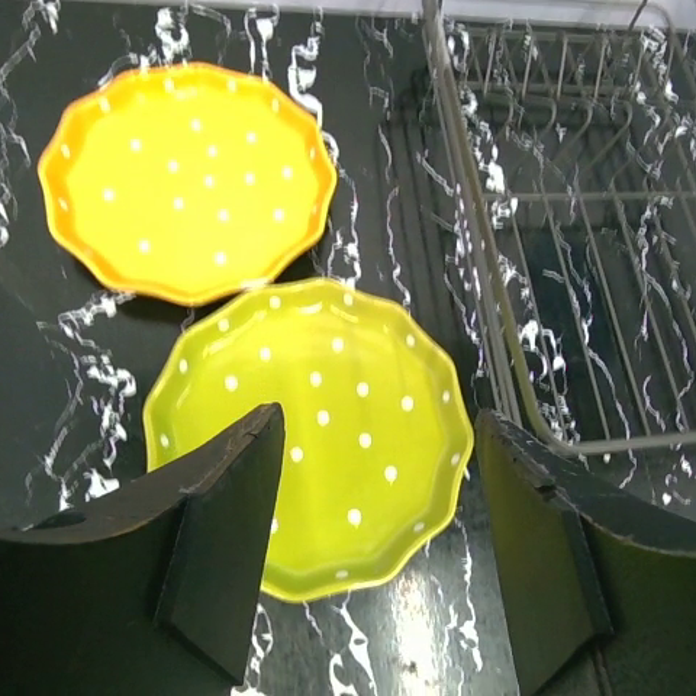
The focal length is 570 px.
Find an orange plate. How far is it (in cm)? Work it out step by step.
Position in the image: (186, 177)
Opposite edges: (44, 151), (327, 214)
Span in pixels = sqrt((327 - 44)^2 + (214 - 151)^2) = 290 px
Physical span: about 19.6 cm
Depth = focal length * physical span / span in pixels = 570 * 19.6 / 290 = 38.5 cm
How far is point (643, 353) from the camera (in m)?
0.425
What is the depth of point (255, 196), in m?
0.407
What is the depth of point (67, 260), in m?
0.378
